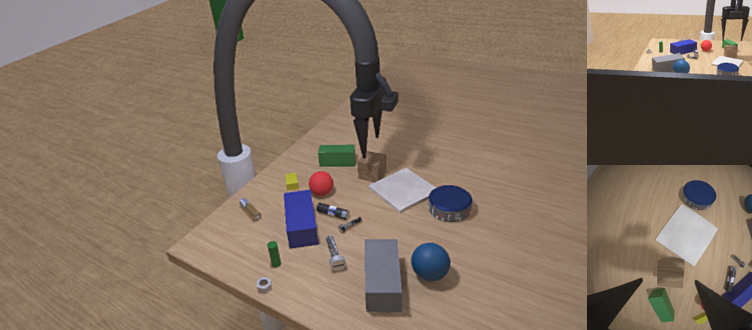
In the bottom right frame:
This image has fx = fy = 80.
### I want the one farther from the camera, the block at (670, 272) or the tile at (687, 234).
The tile, by depth.

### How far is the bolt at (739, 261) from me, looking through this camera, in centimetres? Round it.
It's roughly 16cm from the lens.

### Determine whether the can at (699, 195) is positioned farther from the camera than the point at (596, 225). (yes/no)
no

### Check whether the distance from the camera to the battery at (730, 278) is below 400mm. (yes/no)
yes

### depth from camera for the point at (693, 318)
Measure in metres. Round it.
0.19m.

